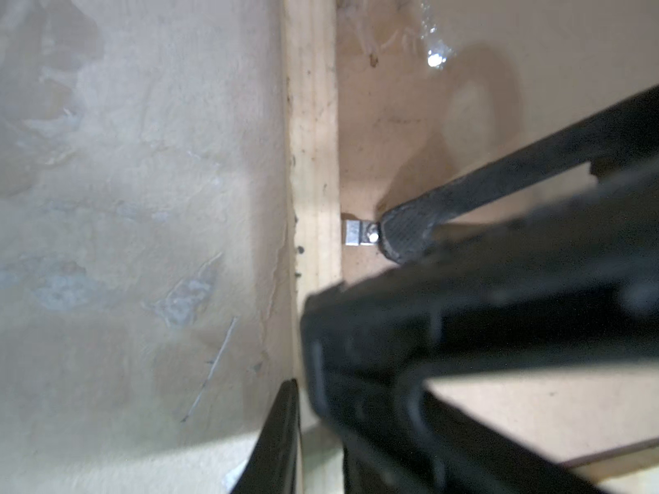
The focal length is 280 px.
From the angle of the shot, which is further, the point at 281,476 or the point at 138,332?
the point at 138,332

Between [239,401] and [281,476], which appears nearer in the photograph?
[281,476]

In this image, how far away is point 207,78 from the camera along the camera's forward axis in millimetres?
90

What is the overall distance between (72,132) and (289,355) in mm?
100

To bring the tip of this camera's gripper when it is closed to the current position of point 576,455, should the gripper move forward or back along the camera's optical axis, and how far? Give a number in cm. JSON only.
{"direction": "forward", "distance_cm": 4.7}

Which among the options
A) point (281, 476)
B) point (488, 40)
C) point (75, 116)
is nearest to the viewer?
point (281, 476)

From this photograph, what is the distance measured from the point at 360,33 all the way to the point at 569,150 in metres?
0.072

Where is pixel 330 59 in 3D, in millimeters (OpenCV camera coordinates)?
(0, -52, 80)

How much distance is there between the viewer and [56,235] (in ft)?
0.282

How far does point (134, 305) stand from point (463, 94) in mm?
138

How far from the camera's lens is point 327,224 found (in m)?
0.086

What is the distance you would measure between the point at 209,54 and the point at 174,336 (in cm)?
9.1

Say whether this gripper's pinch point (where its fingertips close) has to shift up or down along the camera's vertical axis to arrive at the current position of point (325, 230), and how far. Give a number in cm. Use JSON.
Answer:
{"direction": "up", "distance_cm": 5.3}

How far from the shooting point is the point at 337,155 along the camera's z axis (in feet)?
0.275

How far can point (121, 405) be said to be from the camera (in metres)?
0.096

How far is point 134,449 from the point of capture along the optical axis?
0.099 metres

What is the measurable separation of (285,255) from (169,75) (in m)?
0.067

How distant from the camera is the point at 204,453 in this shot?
0.104 meters

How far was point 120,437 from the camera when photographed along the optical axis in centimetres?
9.7

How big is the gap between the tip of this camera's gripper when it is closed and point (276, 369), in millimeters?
21

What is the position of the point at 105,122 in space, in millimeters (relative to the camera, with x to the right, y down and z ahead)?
(-72, -37, 85)

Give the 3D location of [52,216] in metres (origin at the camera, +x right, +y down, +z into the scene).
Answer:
(-0.089, -0.009, 0.085)

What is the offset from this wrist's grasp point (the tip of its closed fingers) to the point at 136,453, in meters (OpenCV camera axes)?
(-0.065, 0.021, 0.004)

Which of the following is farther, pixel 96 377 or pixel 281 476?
pixel 96 377

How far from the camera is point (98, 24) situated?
0.268 ft

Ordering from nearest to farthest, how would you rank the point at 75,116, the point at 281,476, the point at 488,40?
the point at 281,476 → the point at 75,116 → the point at 488,40

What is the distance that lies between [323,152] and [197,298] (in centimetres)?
6.5
